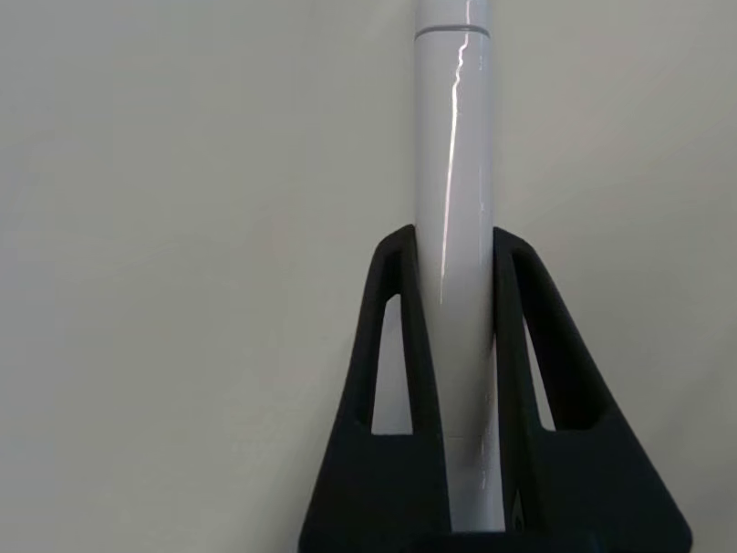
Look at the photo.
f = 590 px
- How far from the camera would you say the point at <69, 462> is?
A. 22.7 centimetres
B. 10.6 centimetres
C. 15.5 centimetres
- C
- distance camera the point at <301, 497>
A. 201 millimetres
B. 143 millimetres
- B
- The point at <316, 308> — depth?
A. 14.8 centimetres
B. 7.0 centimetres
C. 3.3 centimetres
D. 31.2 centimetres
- A
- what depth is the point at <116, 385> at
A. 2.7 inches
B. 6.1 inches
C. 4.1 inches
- B
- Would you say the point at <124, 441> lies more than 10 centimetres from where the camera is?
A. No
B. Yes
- B
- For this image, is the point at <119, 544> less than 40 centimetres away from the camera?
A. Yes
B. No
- A
